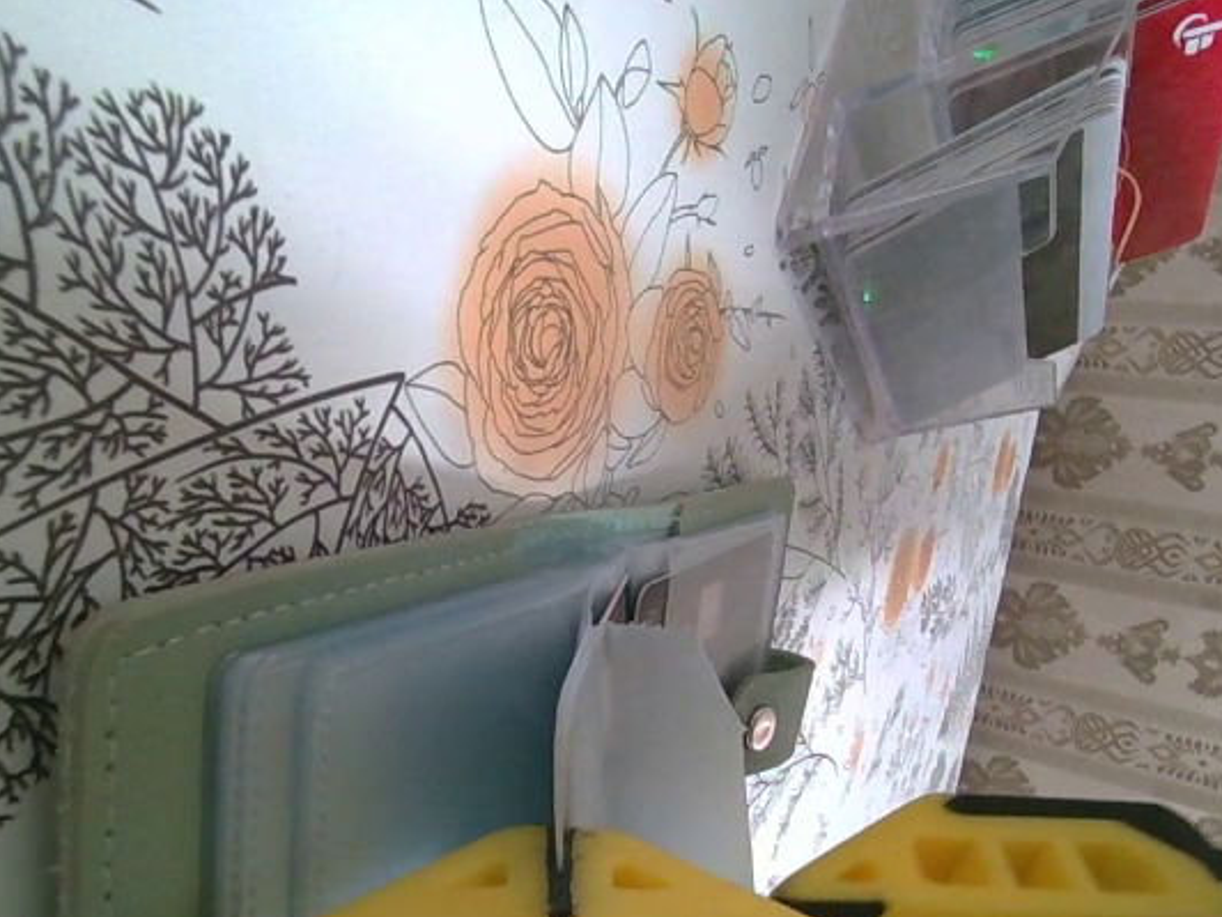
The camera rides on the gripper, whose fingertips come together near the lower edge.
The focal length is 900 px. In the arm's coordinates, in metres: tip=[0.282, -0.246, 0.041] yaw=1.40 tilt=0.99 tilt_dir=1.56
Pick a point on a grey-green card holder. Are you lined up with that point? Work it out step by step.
Grey-green card holder: at (143, 709)
Going straight down, the gripper lands at: (426, 820)
Gap right in the image ≈ -0.029 m
Gap up in the image ≈ 0.025 m
Image right, in the arm's axes = (cos(yaw), sin(yaw)) = (cos(1.40), sin(1.40)) = (0.170, 0.985)
Image up, in the arm's axes = (-sin(yaw), cos(yaw)) = (-0.985, 0.170)
Move = gap right × image right + gap up × image up = -0.029 × (0.170, 0.985) + 0.025 × (-0.985, 0.170) = (-0.030, -0.024) m
Target = tip + move = (0.282, -0.246) + (-0.030, -0.024) = (0.252, -0.270) m
Distance to move = √((-0.030)² + (-0.024)²) = 0.038 m
Lined up (within 0.02 m)? 0.038 ≥ 0.02, so no
